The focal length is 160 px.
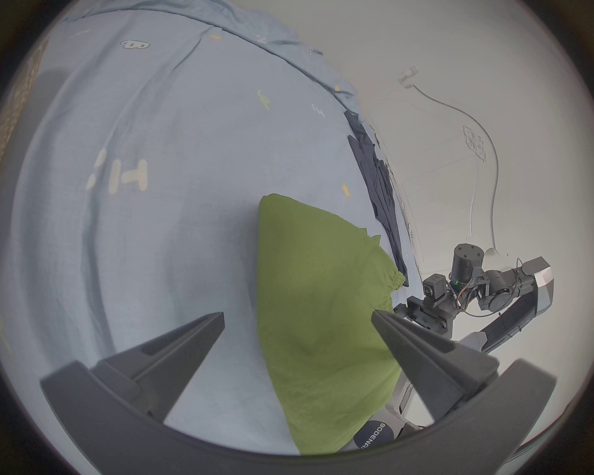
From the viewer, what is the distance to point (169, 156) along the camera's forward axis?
102mm

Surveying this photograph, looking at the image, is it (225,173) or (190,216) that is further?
(225,173)

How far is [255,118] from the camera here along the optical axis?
0.600 ft

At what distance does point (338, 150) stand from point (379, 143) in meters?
0.802

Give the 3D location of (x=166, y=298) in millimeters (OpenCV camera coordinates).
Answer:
(-87, 41, 84)

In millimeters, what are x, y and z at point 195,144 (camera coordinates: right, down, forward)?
(-95, -87, 120)

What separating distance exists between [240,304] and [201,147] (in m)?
0.147

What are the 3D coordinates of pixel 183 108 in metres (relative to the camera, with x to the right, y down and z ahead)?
(-0.118, -0.134, 0.114)

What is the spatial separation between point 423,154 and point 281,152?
967 mm

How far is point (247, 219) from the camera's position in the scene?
0.473 feet

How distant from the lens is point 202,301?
0.330ft

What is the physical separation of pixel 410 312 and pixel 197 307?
13.86 inches

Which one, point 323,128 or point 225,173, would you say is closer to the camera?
point 225,173

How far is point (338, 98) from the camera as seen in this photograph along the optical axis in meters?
0.551

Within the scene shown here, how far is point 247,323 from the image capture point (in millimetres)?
118

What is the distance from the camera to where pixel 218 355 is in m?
0.095

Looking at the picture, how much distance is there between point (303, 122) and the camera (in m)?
0.269

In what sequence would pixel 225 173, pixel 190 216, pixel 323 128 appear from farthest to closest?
pixel 323 128 > pixel 225 173 > pixel 190 216

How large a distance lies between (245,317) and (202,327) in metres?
0.057

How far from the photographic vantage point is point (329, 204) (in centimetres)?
24.9

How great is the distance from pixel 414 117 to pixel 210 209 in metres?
1.226

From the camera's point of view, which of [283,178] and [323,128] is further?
[323,128]

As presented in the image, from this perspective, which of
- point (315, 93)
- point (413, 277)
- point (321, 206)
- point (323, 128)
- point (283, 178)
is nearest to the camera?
point (283, 178)
